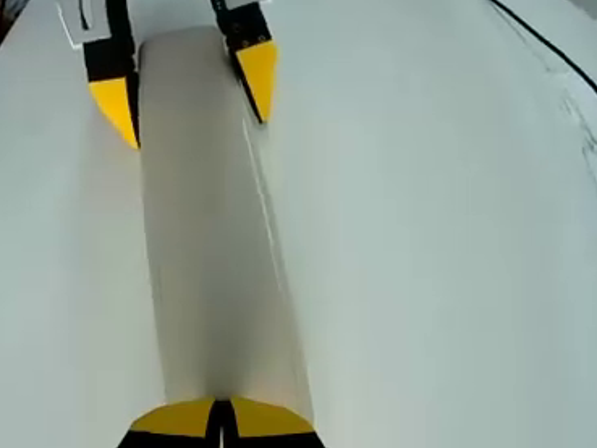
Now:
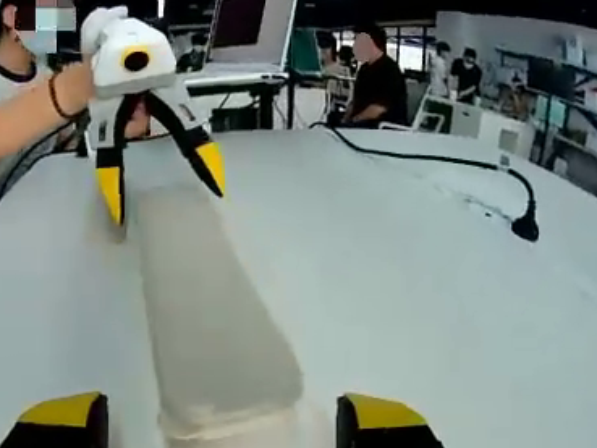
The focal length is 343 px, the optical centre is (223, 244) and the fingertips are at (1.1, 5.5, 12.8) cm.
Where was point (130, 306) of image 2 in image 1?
[136, 262]
